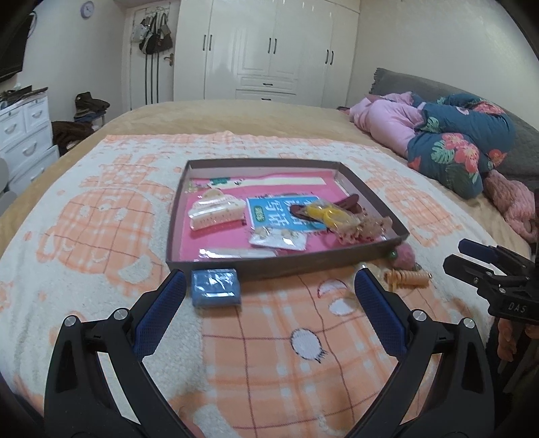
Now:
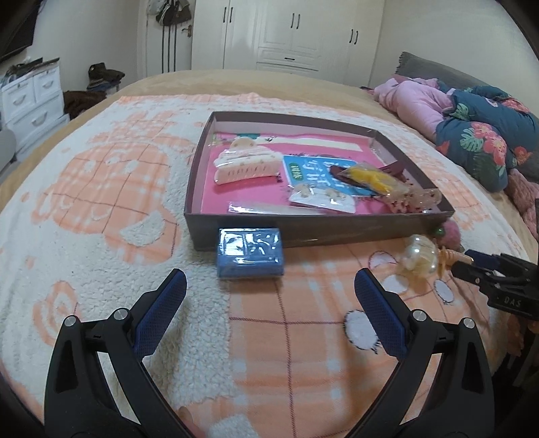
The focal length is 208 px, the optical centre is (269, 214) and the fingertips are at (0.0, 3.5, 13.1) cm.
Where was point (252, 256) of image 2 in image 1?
[216, 291]
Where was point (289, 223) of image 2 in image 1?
[245, 264]
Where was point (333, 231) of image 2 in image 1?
[284, 267]
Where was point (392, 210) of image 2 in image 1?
[342, 243]
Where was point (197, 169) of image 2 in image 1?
[175, 218]
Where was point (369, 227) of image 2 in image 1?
[318, 261]
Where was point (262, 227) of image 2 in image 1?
[224, 269]
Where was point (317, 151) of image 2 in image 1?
[281, 190]
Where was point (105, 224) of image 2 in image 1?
[105, 266]
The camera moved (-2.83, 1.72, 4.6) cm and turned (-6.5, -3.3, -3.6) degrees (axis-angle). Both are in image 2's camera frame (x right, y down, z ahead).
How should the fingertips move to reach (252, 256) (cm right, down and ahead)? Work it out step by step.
Match in image 1: (216, 291)
Lens distortion: too large to triangulate
Depth by eye ~ 12.6 cm
Right of the camera = (x - centre x) * depth / focal length = (252 - 269) * 12.6 / 208 = -1.0 cm
Down from the camera = (y - centre y) * depth / focal length = (256 - 214) * 12.6 / 208 = 2.5 cm
Offset = (right, down, depth) - fingertips = (-1.0, 2.5, 12.6) - (0.0, 3.5, 13.1) = (-1.0, -1.0, -0.5) cm
Is that point where the fingertips would close? yes
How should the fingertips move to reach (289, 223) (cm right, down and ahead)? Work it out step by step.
Match in image 1: (245, 264)
Lens distortion: small
With the camera's turn undone = (245, 264) rotated by (6.5, 3.3, 3.6) degrees = (255, 238)
Shift in x = 255 - 289 = -34 px
Pixels from centre = 255 - 269 = -14 px
Depth = (focal length * move right - pixels from centre * move ahead) / shift = (208 * (-2.83) - (-14) * 4.6) / (-34) = (-588.64 - (-64.4)) / (-34) = -524.24 / (-34) = 15.4 cm
Right of the camera = (x - centre x) * depth / focal length = (289 - 269) * 15.4 / 208 = 1.5 cm
Down from the camera = (y - centre y) * depth / focal length = (223 - 214) * 15.4 / 208 = 0.7 cm
Offset = (right, down, depth) - fingertips = (1.5, 0.7, 15.4) - (0.0, 3.5, 13.1) = (1.5, -2.8, 2.3) cm
Is that point where the fingertips would close? no
